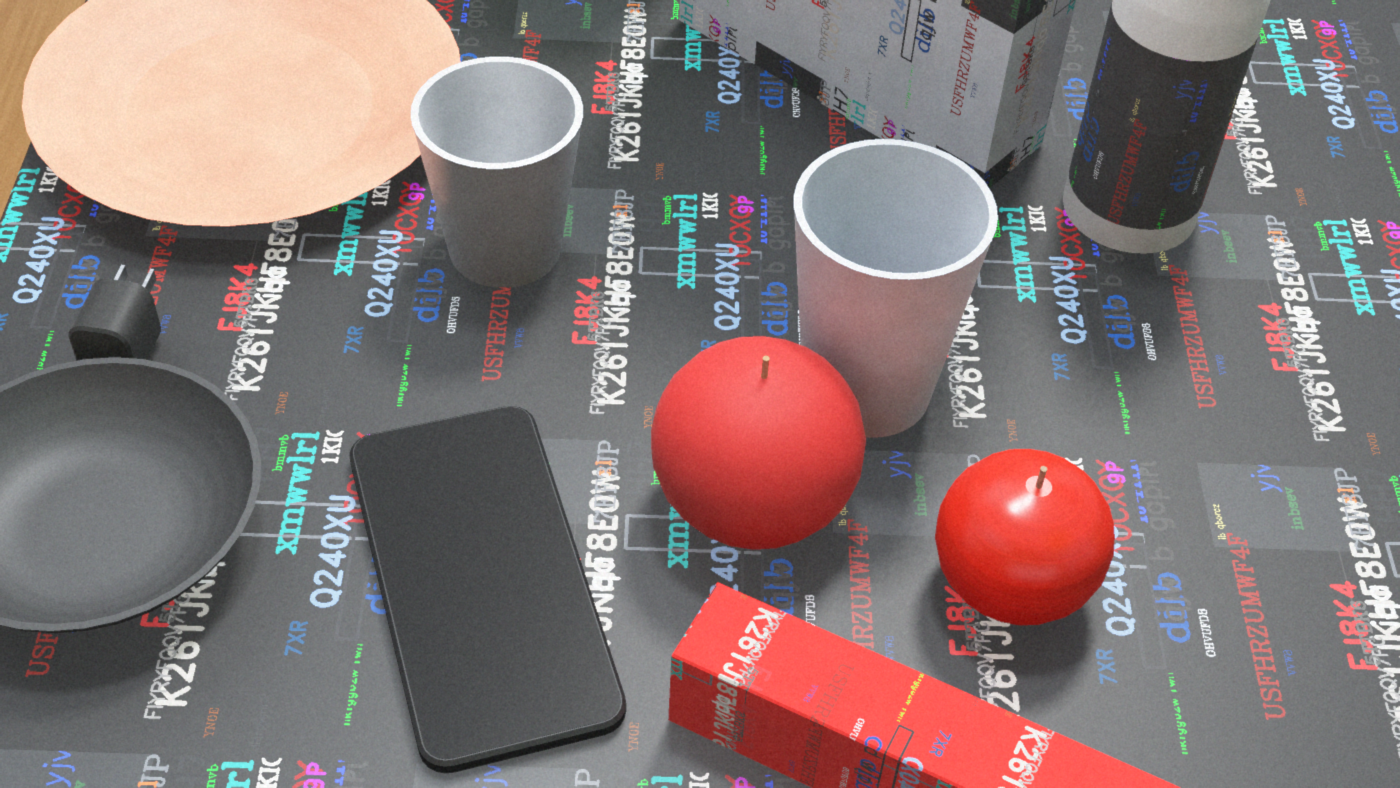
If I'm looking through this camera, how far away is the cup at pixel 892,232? 75.3 cm.
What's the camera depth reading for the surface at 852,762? 62.8 cm.
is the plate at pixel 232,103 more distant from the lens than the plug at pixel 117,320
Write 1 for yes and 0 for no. 1
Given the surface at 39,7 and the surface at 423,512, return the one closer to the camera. The surface at 423,512.
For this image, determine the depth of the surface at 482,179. 75.0 cm.
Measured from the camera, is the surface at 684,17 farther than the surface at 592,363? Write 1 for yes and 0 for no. 1
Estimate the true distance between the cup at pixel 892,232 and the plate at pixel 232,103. 33.7 cm.
